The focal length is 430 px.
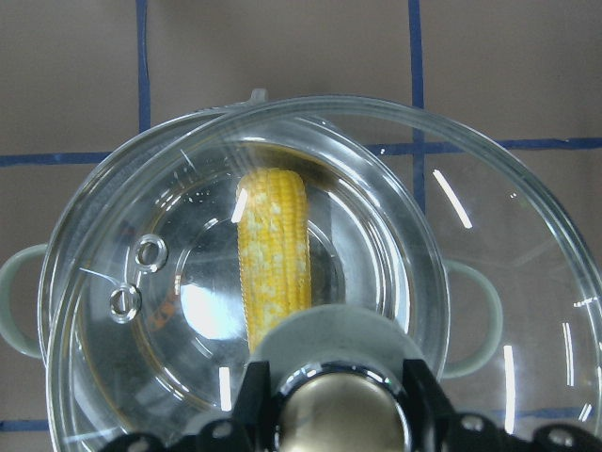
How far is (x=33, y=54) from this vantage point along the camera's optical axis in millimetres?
383

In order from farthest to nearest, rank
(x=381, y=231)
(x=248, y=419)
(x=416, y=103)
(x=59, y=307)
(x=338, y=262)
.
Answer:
(x=416, y=103)
(x=338, y=262)
(x=381, y=231)
(x=59, y=307)
(x=248, y=419)

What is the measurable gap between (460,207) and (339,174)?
7.05 inches

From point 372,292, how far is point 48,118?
32.0 cm

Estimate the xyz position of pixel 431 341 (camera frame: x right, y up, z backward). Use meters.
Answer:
(0.078, -0.074, -0.273)

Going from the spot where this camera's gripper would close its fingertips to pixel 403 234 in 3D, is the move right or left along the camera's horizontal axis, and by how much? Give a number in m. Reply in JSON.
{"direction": "right", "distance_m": 0.047}

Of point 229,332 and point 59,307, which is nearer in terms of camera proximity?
point 59,307

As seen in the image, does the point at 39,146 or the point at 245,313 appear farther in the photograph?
the point at 39,146

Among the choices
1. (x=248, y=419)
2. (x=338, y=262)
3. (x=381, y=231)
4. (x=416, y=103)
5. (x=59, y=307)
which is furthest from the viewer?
(x=416, y=103)

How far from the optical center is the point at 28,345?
267 mm

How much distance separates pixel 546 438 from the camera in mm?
102

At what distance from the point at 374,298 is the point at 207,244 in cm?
11.7

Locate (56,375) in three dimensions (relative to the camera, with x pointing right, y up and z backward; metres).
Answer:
(-0.109, -0.066, -0.189)

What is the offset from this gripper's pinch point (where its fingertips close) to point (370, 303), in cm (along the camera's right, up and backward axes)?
(3.2, 0.6, -13.5)

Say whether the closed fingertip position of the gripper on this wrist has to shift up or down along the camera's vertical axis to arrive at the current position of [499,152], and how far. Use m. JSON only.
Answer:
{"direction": "up", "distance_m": 0.092}

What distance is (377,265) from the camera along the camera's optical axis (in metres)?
0.281

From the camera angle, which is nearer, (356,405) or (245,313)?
(356,405)

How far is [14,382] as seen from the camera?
391 mm

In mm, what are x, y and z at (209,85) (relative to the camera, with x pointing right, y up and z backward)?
(-86, 121, -382)

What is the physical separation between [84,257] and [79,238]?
12 millimetres

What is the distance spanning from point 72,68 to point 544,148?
1.382 feet

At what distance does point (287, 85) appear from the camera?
15.01 inches

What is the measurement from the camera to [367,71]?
0.381 m

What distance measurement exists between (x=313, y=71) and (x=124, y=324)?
26.4 centimetres

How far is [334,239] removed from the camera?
28.2cm

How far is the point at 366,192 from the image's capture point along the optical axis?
0.827 ft

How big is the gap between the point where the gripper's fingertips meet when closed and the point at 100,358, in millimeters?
117
